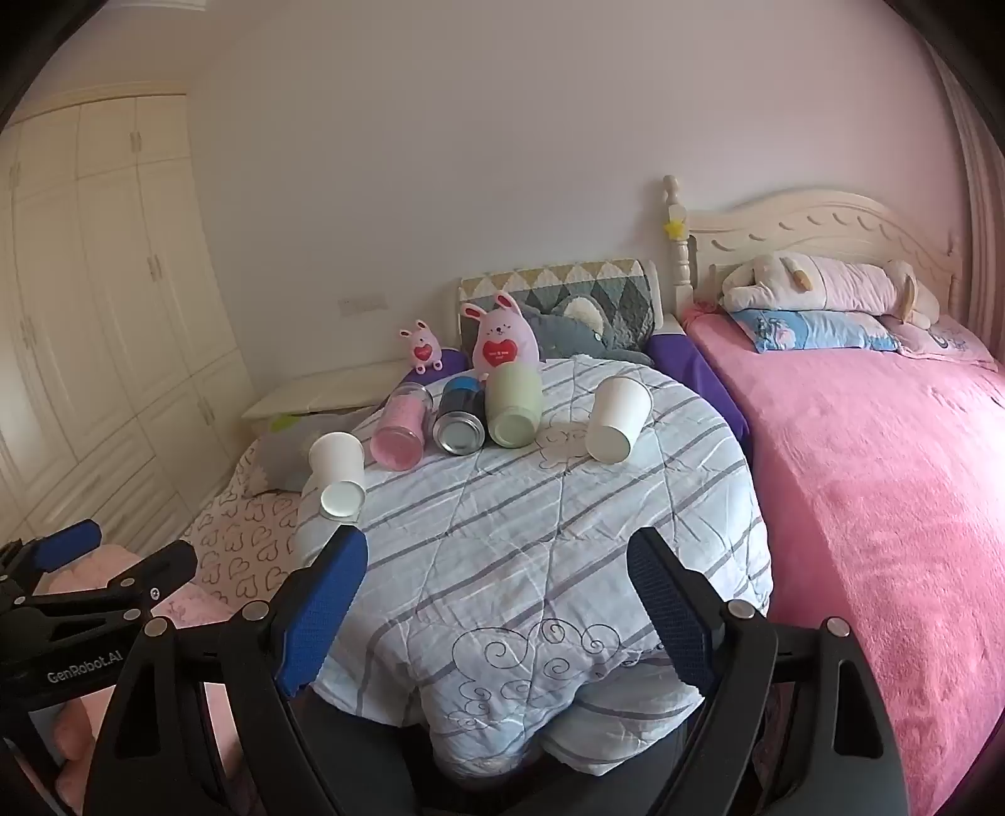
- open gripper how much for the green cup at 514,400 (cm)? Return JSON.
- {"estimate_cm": 7.2}
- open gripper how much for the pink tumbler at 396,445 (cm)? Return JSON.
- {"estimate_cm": 5.9}
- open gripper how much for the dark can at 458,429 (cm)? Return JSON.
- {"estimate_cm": 6.0}
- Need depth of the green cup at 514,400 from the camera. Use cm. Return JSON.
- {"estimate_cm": 46.6}
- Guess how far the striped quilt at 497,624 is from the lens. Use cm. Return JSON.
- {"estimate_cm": 27.1}
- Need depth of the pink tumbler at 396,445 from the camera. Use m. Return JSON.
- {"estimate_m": 0.471}
